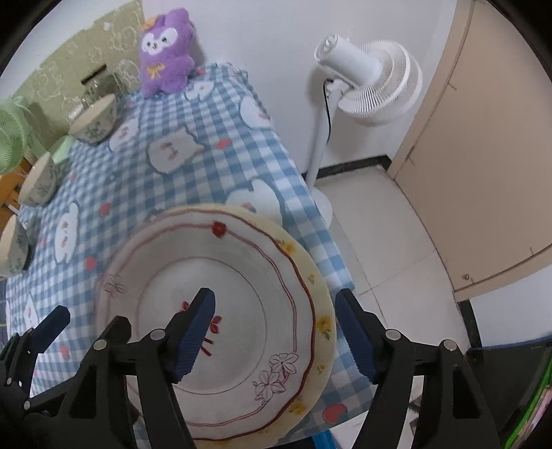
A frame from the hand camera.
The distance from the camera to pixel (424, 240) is 98.4cm.
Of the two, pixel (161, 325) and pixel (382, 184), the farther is pixel (382, 184).
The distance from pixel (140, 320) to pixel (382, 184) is 130.2cm.
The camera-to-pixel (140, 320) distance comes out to 14.8cm.
